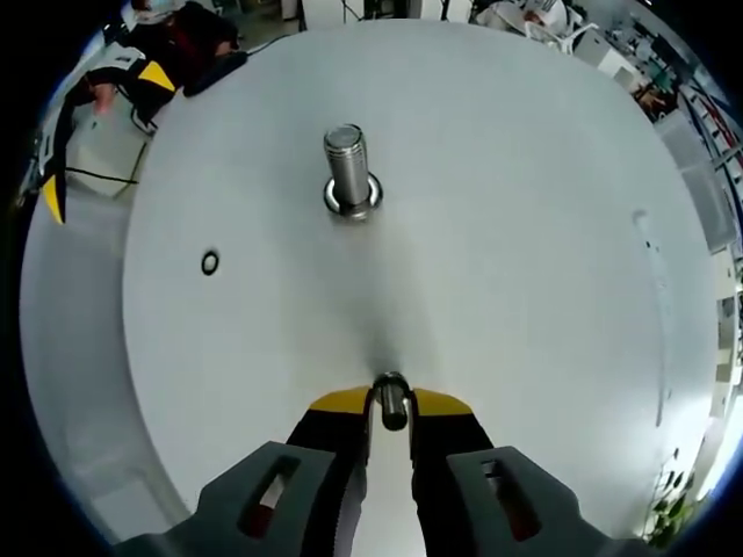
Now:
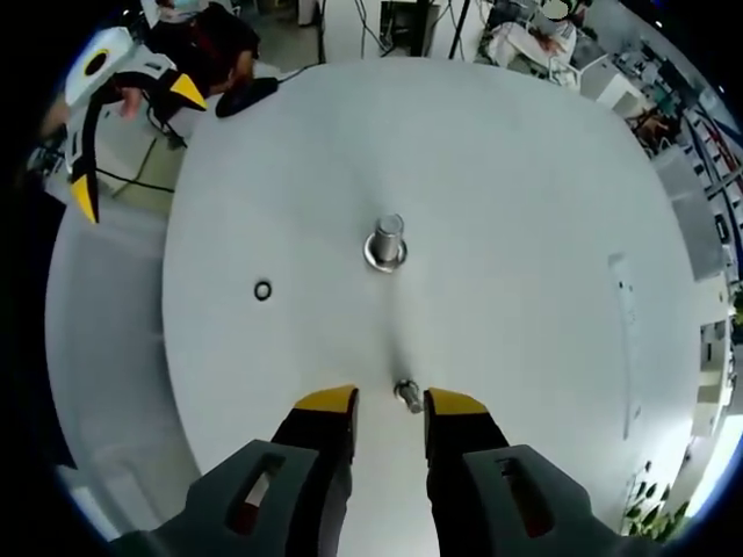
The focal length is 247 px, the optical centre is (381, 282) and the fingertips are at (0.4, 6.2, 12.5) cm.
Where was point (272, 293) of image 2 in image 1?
[219, 264]
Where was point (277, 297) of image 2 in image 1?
[227, 268]
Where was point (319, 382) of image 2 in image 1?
[284, 369]
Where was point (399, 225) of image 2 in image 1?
[356, 135]
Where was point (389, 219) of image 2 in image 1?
[343, 132]
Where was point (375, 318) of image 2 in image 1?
[345, 280]
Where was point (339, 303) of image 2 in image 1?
[299, 267]
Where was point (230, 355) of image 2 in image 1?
[183, 343]
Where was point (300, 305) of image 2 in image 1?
[253, 275]
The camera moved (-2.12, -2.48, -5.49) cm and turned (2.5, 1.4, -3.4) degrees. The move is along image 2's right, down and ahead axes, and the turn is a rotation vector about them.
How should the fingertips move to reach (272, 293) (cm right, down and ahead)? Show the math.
Same point in image 1: (219, 264)
Lens distortion: too large to triangulate
Estimated depth ~ 20.9 cm
Right of the camera ~ -9.9 cm
Down from the camera ~ 0.9 cm
From the fingertips = (right, down, depth) - fingertips = (-9.9, 0.9, 20.9) - (0.4, 6.2, 12.5) = (-10.3, -5.3, 8.4) cm
Would closing now pinch that exact spot? no
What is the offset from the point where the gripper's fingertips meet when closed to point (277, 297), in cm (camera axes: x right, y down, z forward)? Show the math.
Same point in image 1: (227, 268)
Lens distortion: too large to triangulate
Estimated depth ~ 20.9 cm
Right of the camera ~ -9.4 cm
Down from the camera ~ 1.3 cm
From the fingertips = (right, down, depth) - fingertips = (-9.4, 1.3, 20.9) - (0.4, 6.2, 12.5) = (-9.8, -4.9, 8.4) cm
Would closing now pinch that exact spot? no
